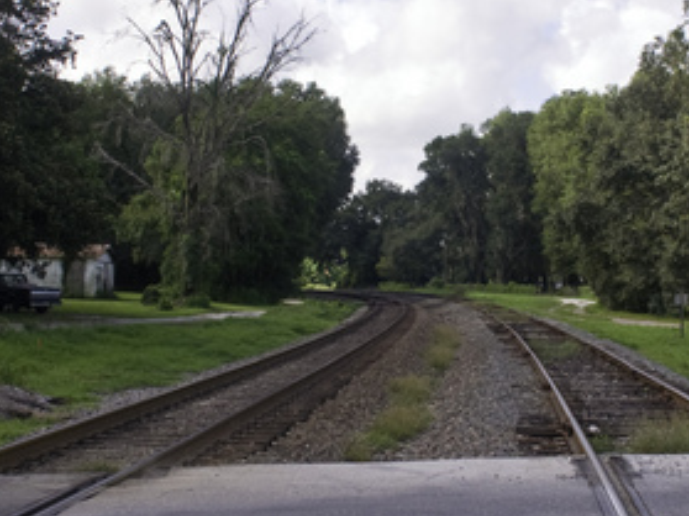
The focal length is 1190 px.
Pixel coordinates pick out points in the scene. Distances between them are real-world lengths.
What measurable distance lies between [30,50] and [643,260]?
99.8ft

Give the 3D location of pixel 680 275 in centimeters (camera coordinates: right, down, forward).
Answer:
(1503, 77, 5265)

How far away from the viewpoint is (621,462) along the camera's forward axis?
33.4 ft

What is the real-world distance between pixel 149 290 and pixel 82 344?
3399cm

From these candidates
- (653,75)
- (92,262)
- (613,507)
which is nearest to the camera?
(613,507)

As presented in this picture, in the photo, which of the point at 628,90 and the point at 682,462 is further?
the point at 628,90

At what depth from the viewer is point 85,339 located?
90.4ft

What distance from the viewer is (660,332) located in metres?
37.6

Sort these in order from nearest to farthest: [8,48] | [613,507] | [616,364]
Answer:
[613,507] < [616,364] < [8,48]

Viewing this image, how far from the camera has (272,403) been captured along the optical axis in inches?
670

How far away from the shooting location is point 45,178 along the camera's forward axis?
42035 millimetres

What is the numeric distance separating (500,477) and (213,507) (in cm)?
237

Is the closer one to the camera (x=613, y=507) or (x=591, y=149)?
(x=613, y=507)

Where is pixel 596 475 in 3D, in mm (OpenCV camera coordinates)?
(2003, 1721, 9459)

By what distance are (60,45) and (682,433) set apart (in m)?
38.5

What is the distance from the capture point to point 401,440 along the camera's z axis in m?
12.8

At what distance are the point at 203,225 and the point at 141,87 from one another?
7515 millimetres

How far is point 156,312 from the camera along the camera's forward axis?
163ft

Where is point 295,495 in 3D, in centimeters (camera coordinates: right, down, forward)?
(-36, 178, 915)

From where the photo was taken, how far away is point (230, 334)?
1325 inches

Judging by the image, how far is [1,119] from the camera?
41649 millimetres

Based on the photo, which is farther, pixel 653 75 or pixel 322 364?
pixel 653 75

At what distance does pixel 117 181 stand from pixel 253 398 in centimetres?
5451
